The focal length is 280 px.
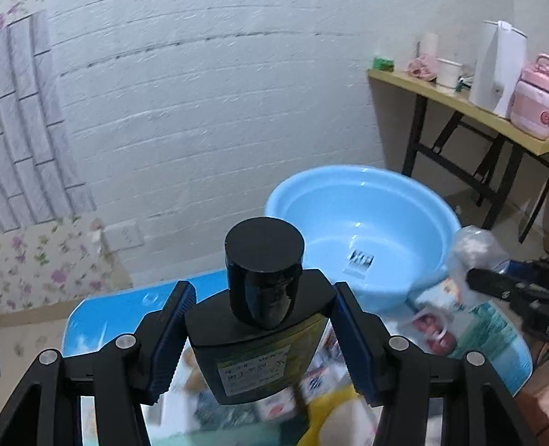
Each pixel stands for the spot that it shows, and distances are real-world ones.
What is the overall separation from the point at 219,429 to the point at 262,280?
9.22 inches

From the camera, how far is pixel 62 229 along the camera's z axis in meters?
0.671

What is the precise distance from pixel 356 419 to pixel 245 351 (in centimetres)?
15.4

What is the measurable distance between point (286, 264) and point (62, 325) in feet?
3.895

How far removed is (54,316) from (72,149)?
2.355 ft

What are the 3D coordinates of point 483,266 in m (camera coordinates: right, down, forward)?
(0.151, 0.032, 0.159)

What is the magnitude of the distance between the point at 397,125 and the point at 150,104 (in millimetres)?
831

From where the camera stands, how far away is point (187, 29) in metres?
0.518

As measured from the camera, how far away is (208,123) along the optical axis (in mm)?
684

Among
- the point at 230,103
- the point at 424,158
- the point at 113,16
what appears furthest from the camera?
the point at 424,158

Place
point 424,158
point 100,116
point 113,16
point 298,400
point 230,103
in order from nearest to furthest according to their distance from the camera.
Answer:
point 298,400, point 113,16, point 100,116, point 230,103, point 424,158

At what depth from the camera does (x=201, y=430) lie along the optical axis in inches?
8.27

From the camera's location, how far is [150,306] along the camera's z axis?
0.334 metres

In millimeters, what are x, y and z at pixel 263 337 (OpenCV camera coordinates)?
(-3, 38, 88)

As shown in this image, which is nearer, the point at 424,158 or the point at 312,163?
the point at 312,163

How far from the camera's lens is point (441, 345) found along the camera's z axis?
10.70 inches

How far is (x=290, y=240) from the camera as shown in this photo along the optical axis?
0.274 feet

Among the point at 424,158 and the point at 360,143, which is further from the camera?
the point at 424,158

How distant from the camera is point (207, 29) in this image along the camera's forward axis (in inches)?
21.09

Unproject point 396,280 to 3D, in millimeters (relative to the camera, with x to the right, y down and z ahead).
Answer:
(171, 82, 361)

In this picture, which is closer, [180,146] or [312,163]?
[180,146]

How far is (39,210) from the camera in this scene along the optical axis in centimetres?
60.4

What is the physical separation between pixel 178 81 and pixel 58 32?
1.133ft
